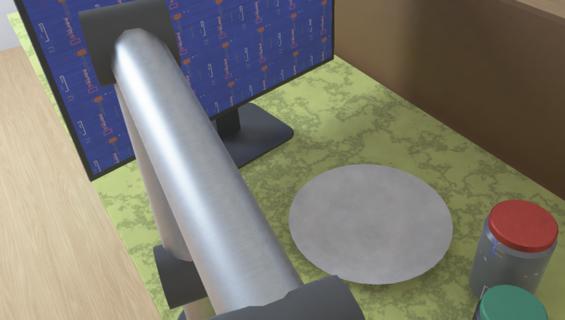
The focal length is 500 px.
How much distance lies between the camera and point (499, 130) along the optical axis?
0.95 m

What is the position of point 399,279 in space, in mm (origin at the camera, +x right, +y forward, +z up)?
(171, 734, -175)

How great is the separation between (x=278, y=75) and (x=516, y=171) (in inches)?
19.40

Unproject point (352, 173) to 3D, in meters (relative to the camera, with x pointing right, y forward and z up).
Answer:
(0.129, 0.921, -0.025)

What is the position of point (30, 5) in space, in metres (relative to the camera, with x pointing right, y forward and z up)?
(-0.334, 0.665, 0.206)

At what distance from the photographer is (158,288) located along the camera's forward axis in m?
0.77

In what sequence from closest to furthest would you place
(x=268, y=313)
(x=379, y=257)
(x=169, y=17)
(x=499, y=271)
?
(x=268, y=313) → (x=169, y=17) → (x=499, y=271) → (x=379, y=257)

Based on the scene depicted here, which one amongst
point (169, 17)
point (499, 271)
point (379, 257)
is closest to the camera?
point (169, 17)

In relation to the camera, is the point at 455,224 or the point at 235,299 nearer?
the point at 235,299

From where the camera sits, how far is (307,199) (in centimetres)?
87.9

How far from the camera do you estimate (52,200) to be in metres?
1.95

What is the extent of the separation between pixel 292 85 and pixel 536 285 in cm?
69.9

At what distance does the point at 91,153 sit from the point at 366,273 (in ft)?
1.59

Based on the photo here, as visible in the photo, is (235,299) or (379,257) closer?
(235,299)

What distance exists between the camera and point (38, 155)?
2.17 metres

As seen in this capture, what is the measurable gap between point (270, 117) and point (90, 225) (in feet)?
3.50

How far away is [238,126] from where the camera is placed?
1.04m

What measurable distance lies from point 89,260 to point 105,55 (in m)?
1.40

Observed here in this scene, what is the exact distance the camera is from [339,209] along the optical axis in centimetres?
87.1

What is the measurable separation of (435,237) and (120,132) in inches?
21.56

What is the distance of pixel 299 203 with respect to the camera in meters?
0.87

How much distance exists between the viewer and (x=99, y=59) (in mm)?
479

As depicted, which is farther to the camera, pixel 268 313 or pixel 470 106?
pixel 470 106
